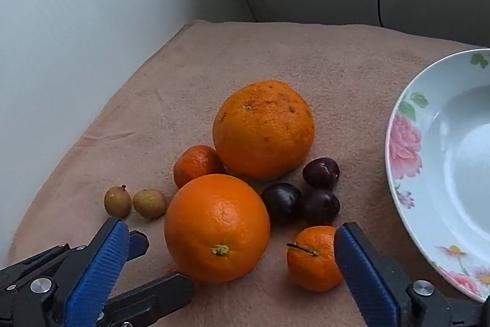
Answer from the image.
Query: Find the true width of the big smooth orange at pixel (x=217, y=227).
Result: Looks like 5.9 cm.
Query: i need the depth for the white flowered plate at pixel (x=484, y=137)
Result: 15.4 cm, roughly.
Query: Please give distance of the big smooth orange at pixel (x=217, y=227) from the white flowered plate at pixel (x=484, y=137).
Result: Roughly 18.6 cm in a straight line.
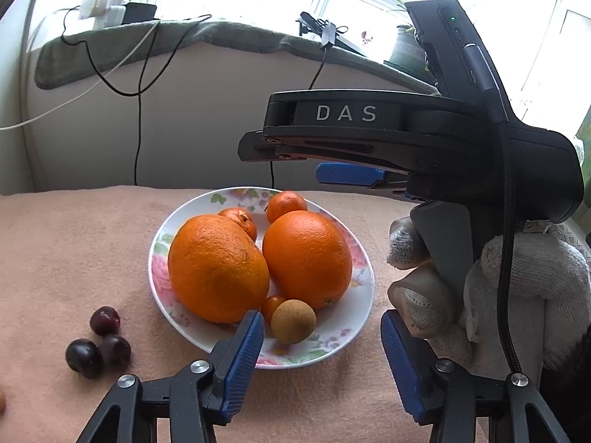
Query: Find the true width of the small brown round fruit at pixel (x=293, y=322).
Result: Looks like 2.5 cm.
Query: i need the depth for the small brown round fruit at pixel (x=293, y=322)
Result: 15.3 cm, roughly.
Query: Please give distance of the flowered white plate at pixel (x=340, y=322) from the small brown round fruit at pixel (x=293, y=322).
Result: Roughly 4.5 cm in a straight line.
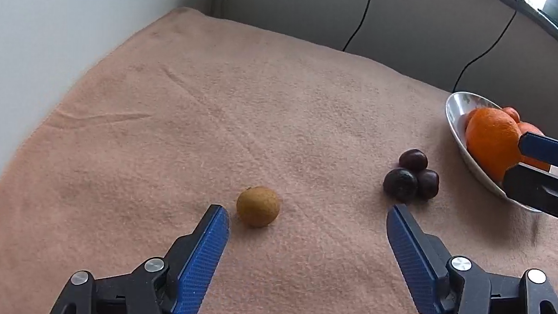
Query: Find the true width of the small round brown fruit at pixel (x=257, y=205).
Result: Looks like 2.6 cm.
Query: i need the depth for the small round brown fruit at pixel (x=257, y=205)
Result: 15.4 cm, roughly.
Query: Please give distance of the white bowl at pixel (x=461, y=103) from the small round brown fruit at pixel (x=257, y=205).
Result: Roughly 27.7 cm in a straight line.
